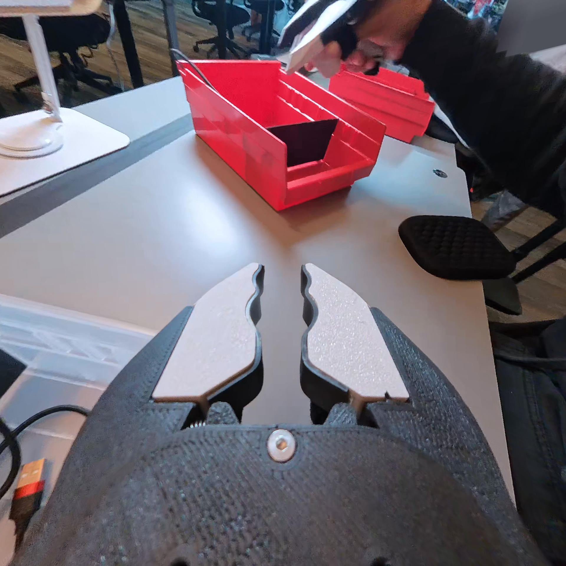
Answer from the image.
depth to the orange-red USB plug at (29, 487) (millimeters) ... 151
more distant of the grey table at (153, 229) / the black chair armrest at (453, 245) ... black chair armrest
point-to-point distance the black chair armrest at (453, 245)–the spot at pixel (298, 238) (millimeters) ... 243
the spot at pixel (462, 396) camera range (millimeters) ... 247
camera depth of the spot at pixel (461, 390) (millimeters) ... 251
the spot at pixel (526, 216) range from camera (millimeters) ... 2069
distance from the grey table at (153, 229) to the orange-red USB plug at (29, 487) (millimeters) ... 249
